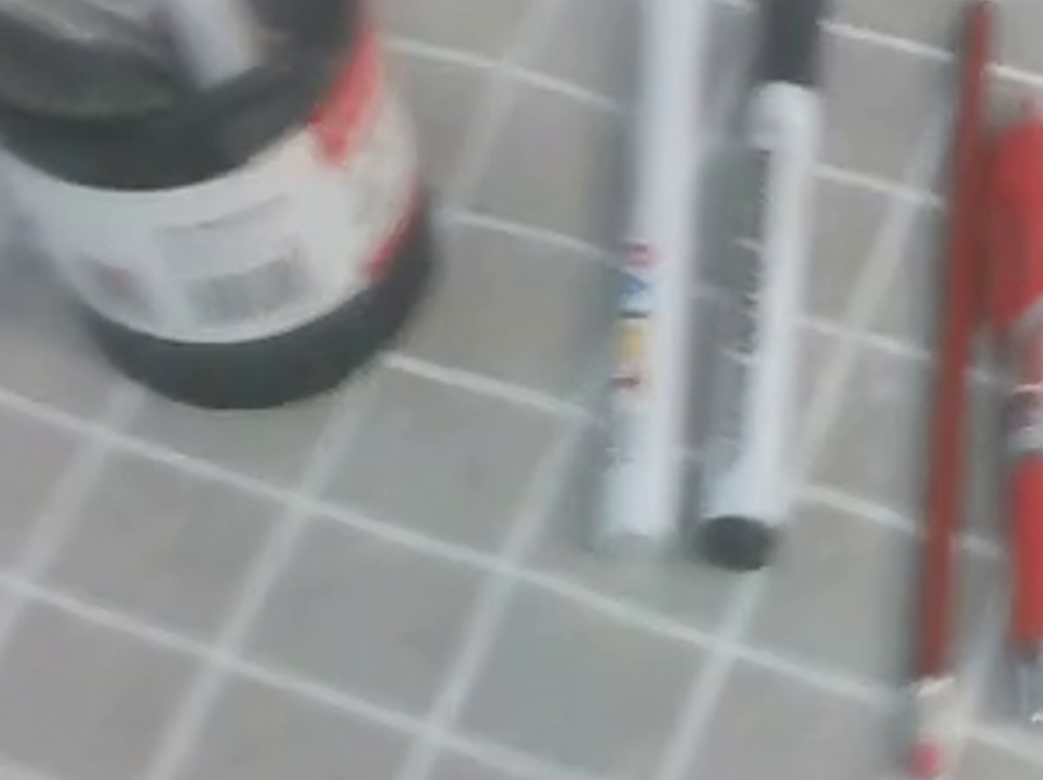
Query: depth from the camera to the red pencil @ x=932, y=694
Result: About 0.410 meters.
